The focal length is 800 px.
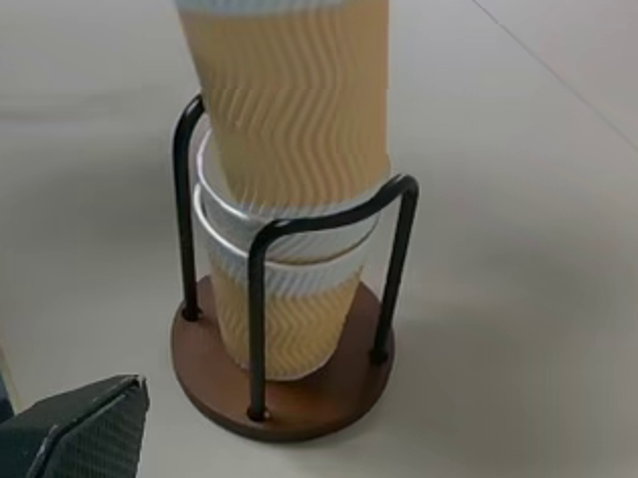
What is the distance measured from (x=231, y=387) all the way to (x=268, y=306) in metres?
0.063

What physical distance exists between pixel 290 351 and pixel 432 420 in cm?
7.6

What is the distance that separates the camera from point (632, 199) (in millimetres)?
464

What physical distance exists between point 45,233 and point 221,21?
209 mm

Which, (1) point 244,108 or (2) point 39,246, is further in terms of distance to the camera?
(2) point 39,246

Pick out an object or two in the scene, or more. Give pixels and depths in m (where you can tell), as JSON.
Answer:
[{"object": "wire cup holder", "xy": [321, 408]}, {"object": "top cup", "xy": [292, 73], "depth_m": 0.239}]

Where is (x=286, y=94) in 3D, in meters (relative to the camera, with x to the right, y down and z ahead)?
(-0.009, -0.043, 0.244)

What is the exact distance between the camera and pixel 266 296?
28.4 centimetres

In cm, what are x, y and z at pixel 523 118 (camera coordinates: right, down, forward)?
(12.9, -7.4, 50.8)

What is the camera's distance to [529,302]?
398 mm

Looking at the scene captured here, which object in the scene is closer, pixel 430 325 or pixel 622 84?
pixel 430 325

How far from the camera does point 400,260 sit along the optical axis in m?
0.298

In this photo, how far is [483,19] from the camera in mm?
583

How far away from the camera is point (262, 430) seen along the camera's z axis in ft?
1.061

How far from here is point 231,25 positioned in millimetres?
232

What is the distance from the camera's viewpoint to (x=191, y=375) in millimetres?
339

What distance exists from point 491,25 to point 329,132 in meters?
0.367

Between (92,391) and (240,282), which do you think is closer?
(92,391)
